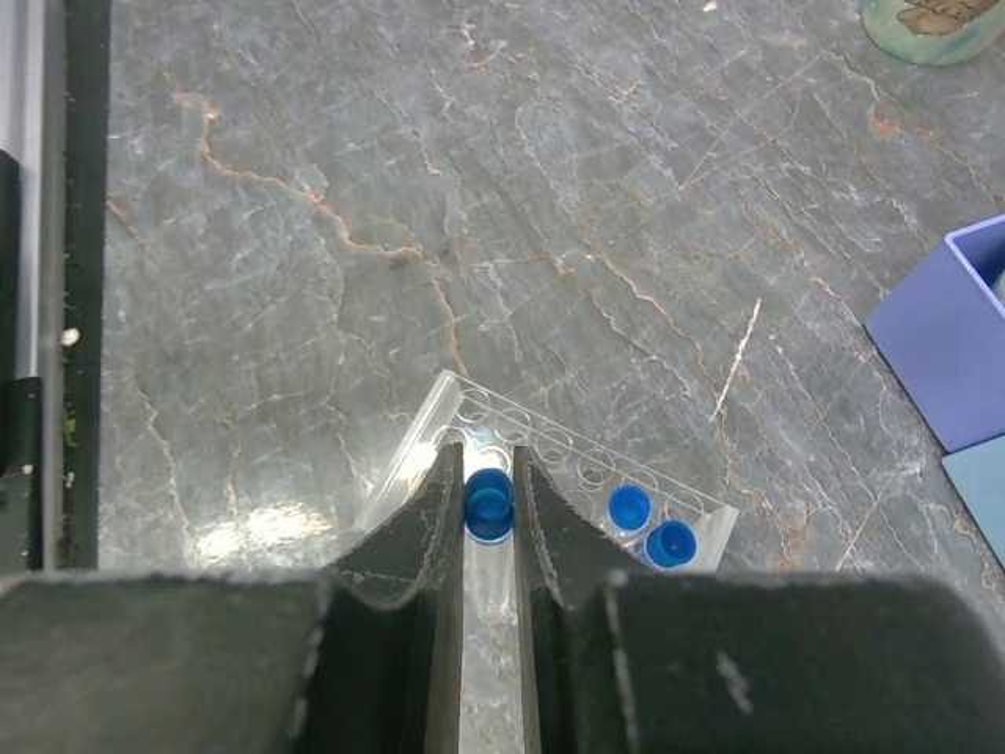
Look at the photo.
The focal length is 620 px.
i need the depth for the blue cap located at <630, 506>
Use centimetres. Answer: I'd estimate 18.9cm.
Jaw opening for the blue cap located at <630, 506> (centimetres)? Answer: Looks like 1.3cm.
